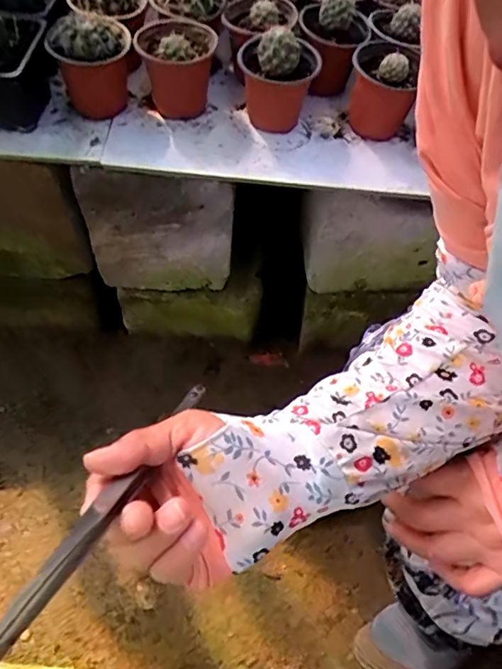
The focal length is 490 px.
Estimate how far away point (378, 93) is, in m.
0.57
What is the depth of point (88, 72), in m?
0.52
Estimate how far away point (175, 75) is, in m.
0.56
